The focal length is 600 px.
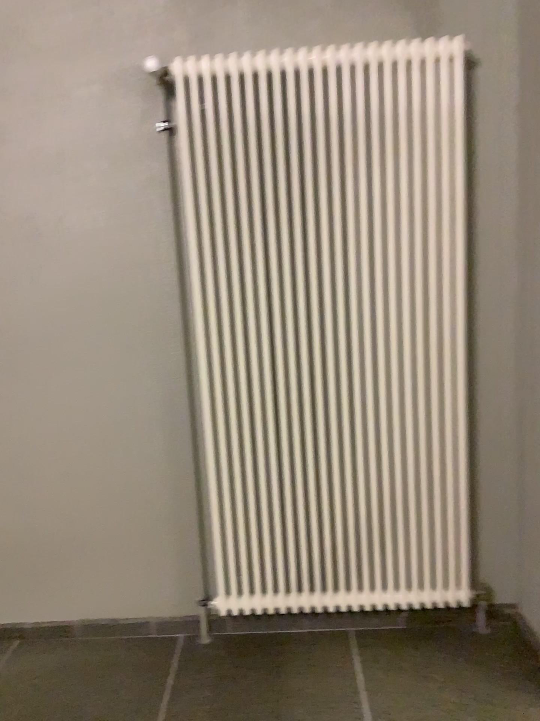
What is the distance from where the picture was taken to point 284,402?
7.27ft

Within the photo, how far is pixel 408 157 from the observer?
201 cm

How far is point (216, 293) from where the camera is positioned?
2086 millimetres

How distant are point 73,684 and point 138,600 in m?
0.38

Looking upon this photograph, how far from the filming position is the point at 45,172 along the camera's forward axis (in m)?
2.16

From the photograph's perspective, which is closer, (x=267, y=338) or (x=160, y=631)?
(x=267, y=338)

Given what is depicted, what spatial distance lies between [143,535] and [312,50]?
188 cm

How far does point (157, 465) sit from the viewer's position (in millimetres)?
2318

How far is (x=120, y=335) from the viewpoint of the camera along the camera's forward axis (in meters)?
2.24

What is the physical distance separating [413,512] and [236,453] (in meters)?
0.69

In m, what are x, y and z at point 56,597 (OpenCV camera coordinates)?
(-0.86, 0.99, 2.42)

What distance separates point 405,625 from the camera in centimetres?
232

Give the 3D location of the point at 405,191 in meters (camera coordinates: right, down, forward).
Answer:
(0.46, -0.55, 2.03)

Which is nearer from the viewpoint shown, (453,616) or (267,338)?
(267,338)

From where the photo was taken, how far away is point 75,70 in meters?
2.09

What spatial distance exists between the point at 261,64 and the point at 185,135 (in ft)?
1.10

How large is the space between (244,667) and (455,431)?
1.14 metres

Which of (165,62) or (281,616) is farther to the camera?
(281,616)

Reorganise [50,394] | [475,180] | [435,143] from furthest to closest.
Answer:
[50,394]
[475,180]
[435,143]

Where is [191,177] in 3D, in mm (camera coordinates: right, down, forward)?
(-263, -593, 2025)

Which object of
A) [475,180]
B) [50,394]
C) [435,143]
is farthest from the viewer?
[50,394]

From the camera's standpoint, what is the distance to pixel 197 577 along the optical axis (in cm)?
239

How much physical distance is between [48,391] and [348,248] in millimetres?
1255
